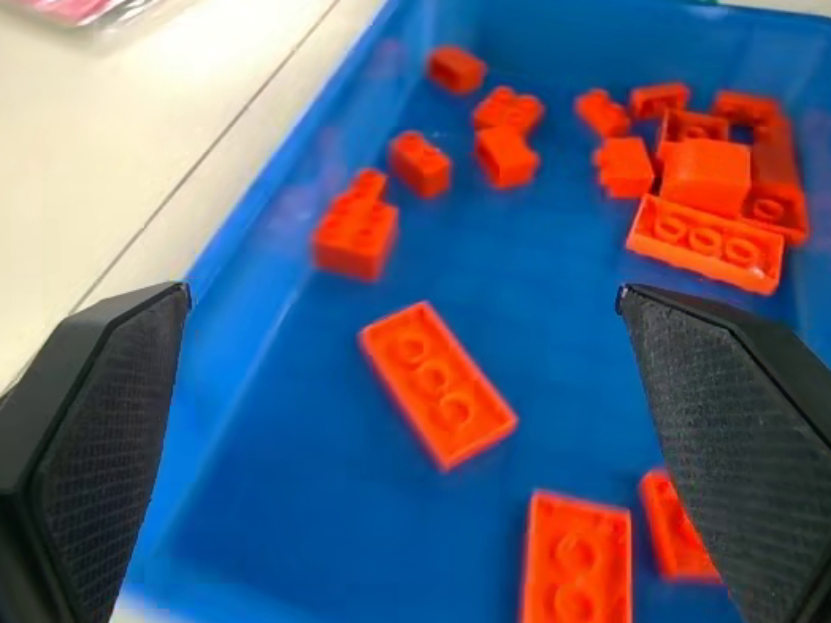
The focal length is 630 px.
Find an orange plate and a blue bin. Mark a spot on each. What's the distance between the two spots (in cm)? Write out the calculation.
Orange plate: pixel (448, 400), depth ≈ 21.3 cm
Blue bin: pixel (303, 515), depth ≈ 20.0 cm
Offset in the image plane ≈ 5.9 cm
Depth offset = 21.3 - 20.0 = 1.3 cm
Straight-line distance = √(offset in the image plane² + depth offset²) = √(5.9² + 1.3²) = 6.0 cm
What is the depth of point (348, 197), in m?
0.274
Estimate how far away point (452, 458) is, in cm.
20.1
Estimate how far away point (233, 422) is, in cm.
22.3
